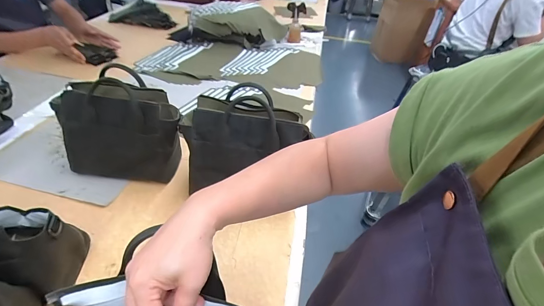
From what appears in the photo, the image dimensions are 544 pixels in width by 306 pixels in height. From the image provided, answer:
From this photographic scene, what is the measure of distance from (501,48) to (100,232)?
1.92 meters

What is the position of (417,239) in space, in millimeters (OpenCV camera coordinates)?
(102, 61, 205)

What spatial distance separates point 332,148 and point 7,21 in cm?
146.1

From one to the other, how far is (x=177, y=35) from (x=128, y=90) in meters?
0.92

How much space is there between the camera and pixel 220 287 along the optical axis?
34.1 centimetres

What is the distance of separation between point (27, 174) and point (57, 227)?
0.42 meters

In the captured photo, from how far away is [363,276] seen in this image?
242mm

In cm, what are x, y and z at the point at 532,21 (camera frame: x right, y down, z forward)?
(117.4, -59.3, 132.3)

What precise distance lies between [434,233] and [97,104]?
2.176 ft

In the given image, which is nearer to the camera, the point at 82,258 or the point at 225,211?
the point at 225,211

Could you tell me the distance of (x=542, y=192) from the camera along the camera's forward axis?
0.16 metres

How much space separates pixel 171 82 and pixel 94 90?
46.3cm

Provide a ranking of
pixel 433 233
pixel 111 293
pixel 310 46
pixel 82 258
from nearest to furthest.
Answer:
pixel 433 233
pixel 111 293
pixel 82 258
pixel 310 46

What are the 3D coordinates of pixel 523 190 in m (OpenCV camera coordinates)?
(0.142, 0.021, 0.166)

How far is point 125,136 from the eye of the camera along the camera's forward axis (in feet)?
2.00

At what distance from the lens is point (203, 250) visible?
10.77 inches

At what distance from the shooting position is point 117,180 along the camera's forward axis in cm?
68.4

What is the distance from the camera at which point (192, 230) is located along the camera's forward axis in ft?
0.88

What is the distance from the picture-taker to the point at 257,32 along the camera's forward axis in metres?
1.33

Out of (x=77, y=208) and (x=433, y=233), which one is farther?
(x=77, y=208)

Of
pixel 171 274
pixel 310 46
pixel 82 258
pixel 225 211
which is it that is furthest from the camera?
pixel 310 46

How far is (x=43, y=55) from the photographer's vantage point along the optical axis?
1.08 metres

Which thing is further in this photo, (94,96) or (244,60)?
(244,60)
